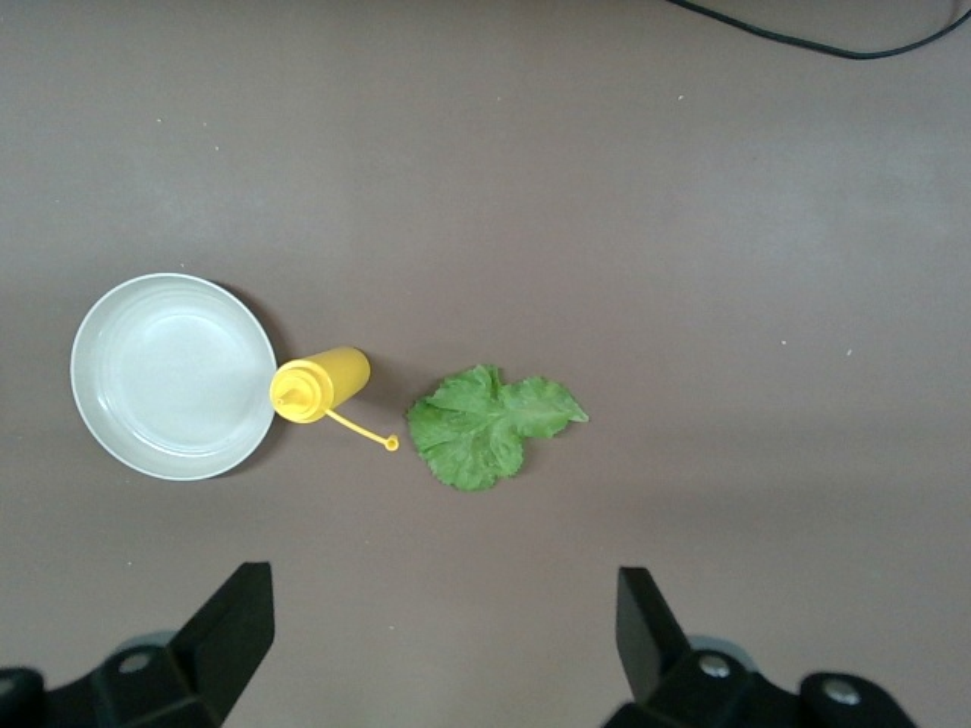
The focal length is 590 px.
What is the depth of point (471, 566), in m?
0.59
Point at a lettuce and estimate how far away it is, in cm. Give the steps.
Position in the image: (489, 425)
Opposite edges: (427, 465), (544, 378)
Span in pixels = √((544 − 427)² + (465 − 378)²) = 146 px
True span ≈ 14.1 cm
Depth = focal length × true span ÷ span in pixels = 590 × 14.1 ÷ 146 = 57.0 cm
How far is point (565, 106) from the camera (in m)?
0.53
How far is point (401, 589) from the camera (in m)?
0.60
